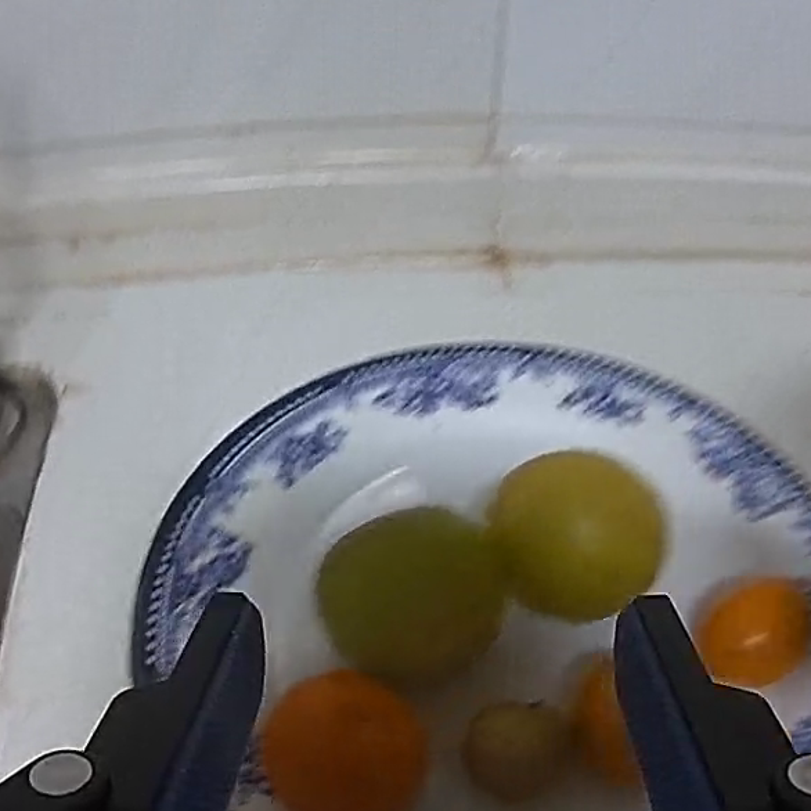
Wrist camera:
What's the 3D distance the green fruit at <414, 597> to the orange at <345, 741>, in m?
Just about 0.040 metres.

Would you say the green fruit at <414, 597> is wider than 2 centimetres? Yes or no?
Yes

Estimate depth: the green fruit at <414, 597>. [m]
Its depth is about 0.203 metres.

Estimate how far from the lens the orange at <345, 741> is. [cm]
Somewhere near 18.0 centimetres.

